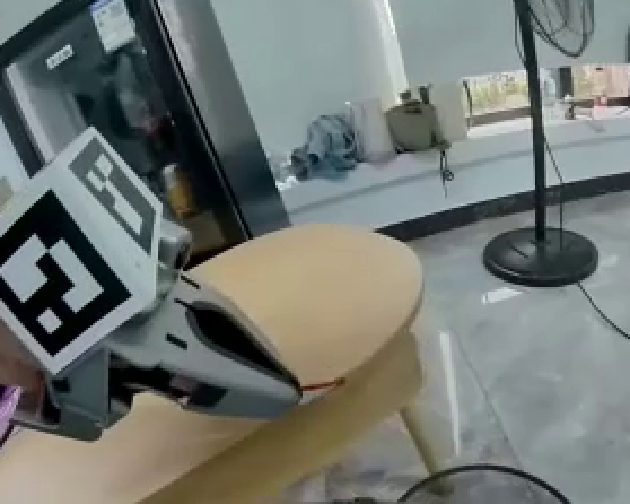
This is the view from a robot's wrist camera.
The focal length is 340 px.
What's the length of the vector from point (473,297) to point (278,324)? (in centimetres)
84.5

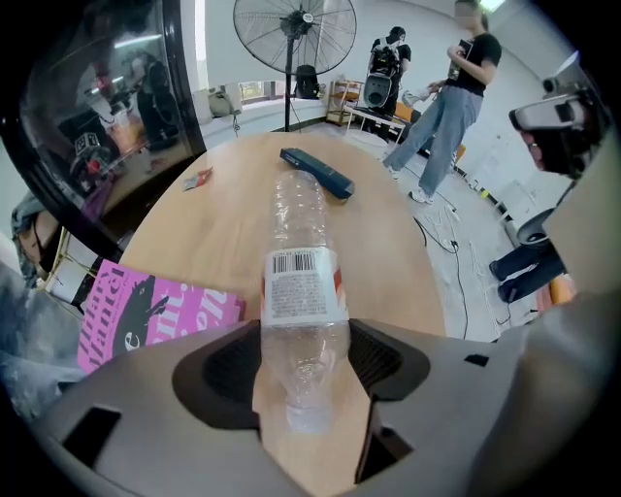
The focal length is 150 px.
What's the length of the vector from point (357,337) to point (220,336)? (in centimetres)
7.3

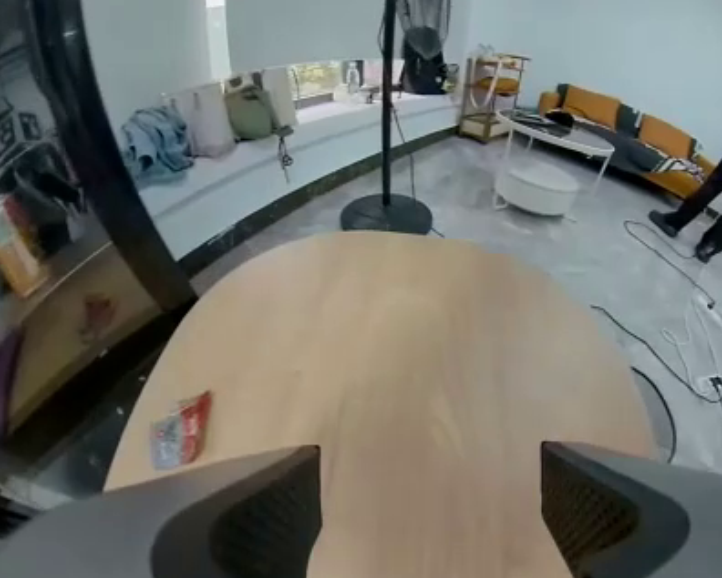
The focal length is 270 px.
What's the length of the vector from point (648,165) to point (469,99)? (in centimetres)
161.2

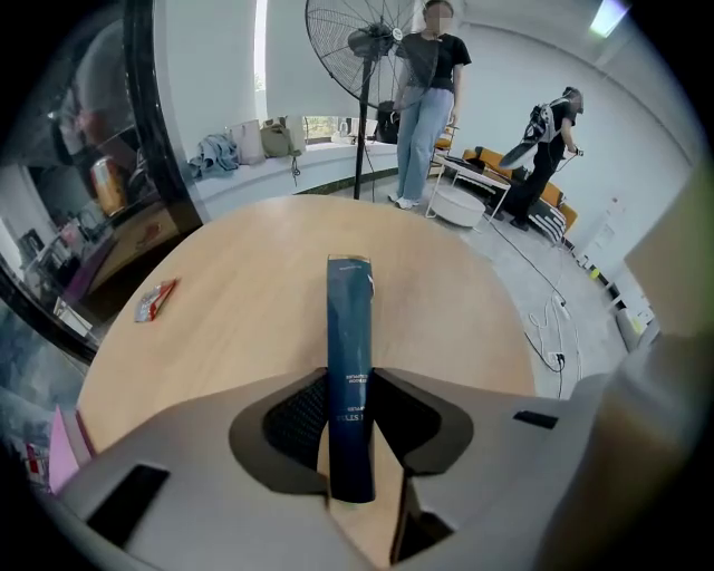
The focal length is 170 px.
What's the length of the vector from the blue packet at (348,325) to point (442,195)? (in centimetres)
135.4

